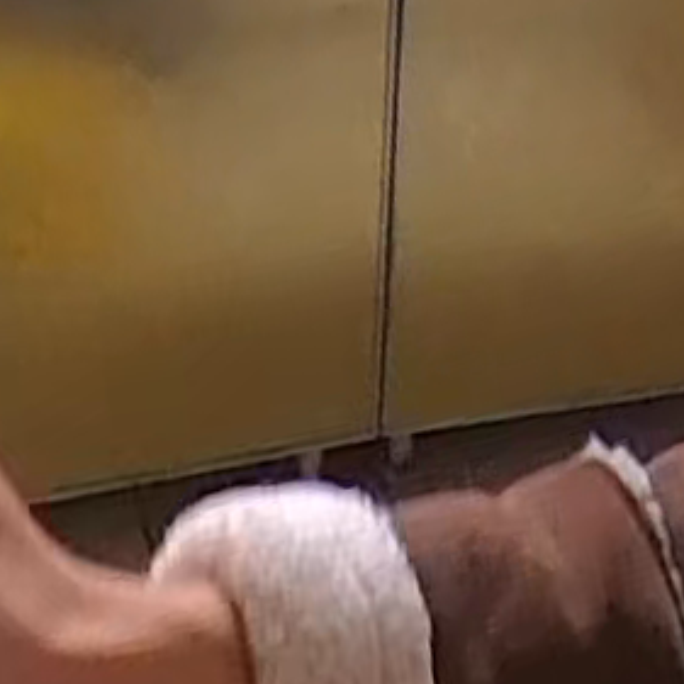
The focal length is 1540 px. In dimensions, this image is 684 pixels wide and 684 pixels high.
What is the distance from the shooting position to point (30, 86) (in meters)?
1.797

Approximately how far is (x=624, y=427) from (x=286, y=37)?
2.099 ft

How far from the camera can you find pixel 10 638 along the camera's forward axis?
0.294 metres

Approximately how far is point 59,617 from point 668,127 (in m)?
1.648

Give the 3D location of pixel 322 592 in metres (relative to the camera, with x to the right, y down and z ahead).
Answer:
(-0.003, 0.050, 0.321)

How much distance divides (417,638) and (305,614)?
2.5cm

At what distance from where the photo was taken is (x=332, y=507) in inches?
13.46

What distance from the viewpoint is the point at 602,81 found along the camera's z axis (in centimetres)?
180.4

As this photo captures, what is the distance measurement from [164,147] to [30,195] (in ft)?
0.567

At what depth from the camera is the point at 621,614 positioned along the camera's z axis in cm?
35.9

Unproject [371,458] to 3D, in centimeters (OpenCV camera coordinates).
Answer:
(3.3, 12.2, 167.1)

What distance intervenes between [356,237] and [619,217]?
20.92 inches

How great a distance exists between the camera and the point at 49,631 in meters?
0.299

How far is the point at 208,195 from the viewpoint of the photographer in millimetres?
2101

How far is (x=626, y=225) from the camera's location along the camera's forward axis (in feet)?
6.200

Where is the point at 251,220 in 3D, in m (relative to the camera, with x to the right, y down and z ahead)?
(-0.125, -0.171, 2.185)

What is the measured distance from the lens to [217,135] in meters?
2.014
